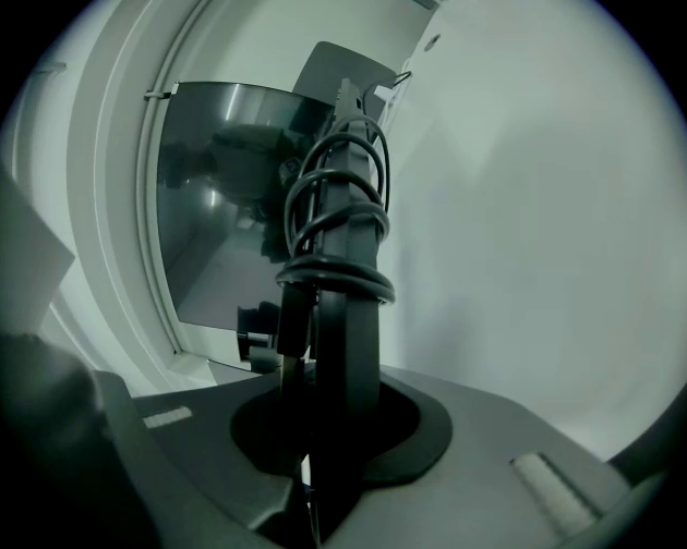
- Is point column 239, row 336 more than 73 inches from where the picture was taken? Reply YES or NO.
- NO
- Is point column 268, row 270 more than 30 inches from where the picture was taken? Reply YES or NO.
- NO
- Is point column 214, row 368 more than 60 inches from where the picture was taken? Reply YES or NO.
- NO
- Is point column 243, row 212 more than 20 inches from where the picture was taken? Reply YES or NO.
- NO
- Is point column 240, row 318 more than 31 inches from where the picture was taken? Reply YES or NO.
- NO
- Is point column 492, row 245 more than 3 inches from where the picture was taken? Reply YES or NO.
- YES
